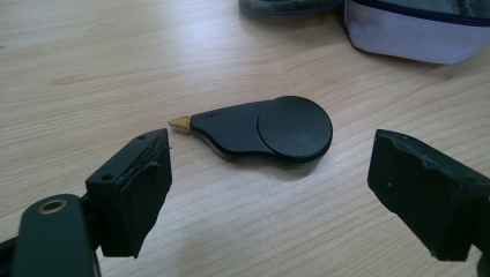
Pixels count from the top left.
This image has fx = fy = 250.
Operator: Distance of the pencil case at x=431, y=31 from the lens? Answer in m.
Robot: 0.197 meters
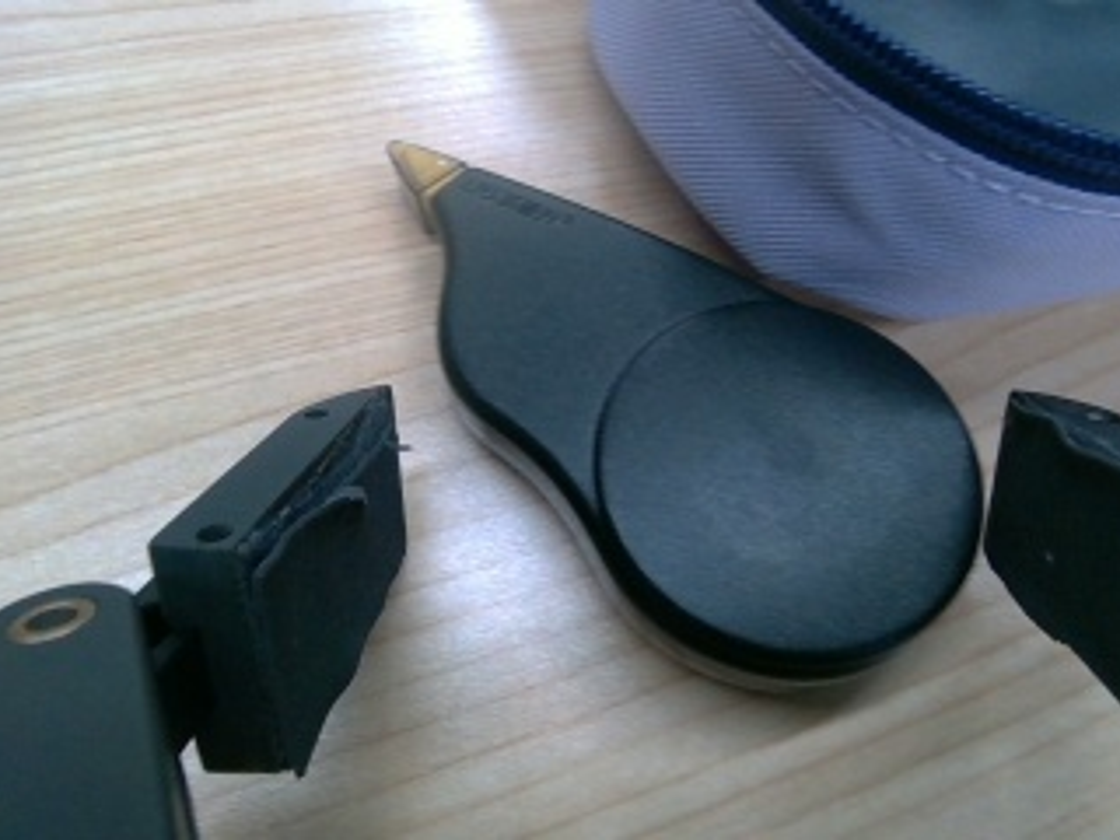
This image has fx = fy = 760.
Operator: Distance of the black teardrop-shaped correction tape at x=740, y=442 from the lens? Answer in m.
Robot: 0.093 meters
